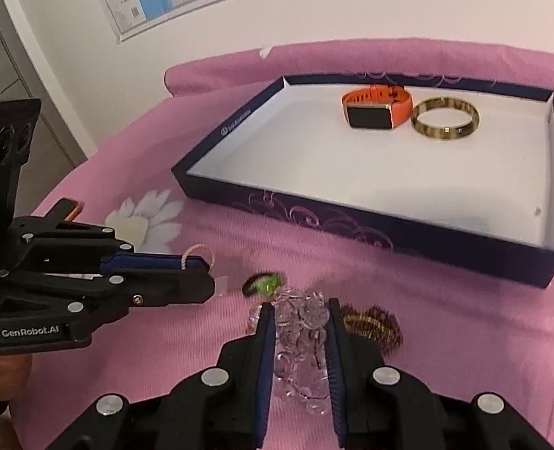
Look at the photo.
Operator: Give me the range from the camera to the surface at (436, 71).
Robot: 31.9 cm
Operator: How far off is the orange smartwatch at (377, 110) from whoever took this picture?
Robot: 27.1 cm
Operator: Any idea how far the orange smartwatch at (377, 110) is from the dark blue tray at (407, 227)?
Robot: 14.2 cm
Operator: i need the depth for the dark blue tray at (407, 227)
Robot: 17.1 cm
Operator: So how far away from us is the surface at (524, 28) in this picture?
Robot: 23.8 cm
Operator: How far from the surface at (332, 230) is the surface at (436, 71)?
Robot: 24.4 cm
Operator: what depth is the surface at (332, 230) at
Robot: 21.4 cm
